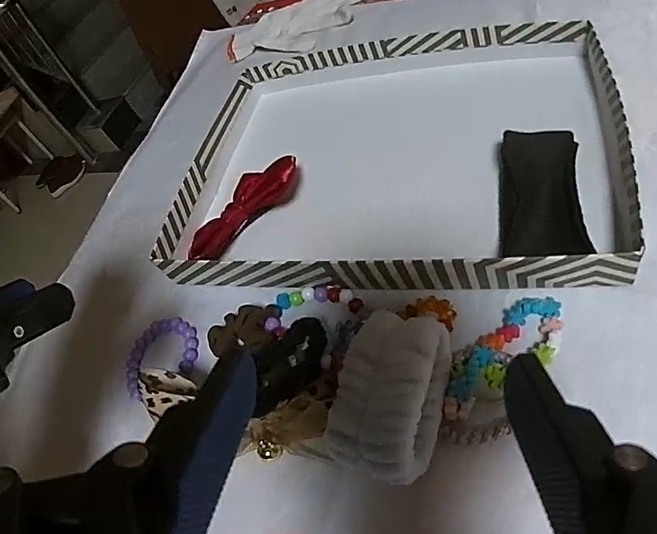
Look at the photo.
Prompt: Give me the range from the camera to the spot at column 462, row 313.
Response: approx. 0.270 m

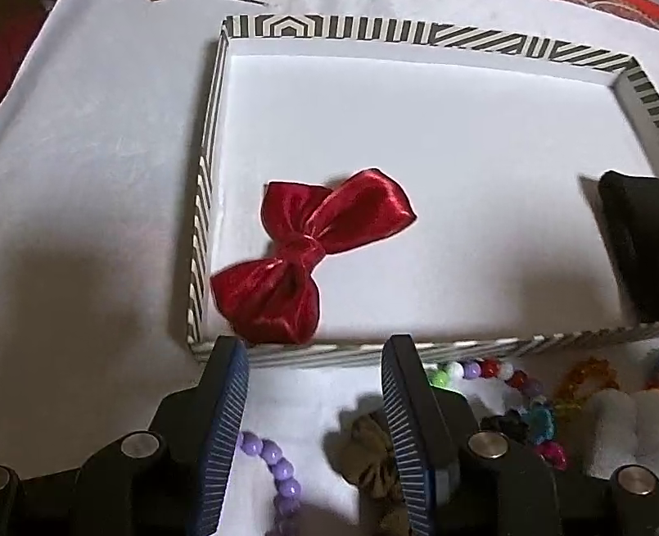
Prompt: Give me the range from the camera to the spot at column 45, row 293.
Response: approx. 0.240 m

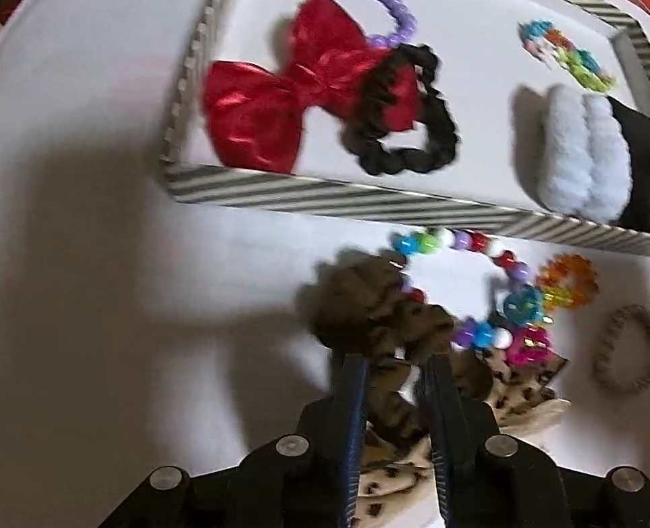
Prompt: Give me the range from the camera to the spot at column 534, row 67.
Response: approx. 0.239 m

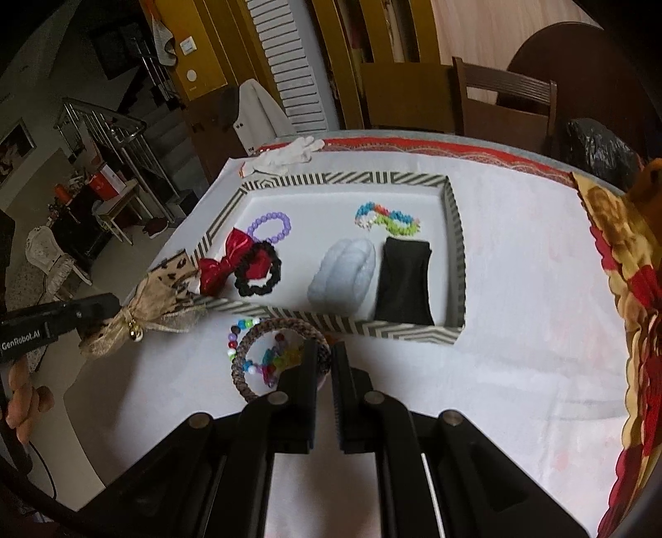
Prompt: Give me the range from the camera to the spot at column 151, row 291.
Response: approx. 0.165 m

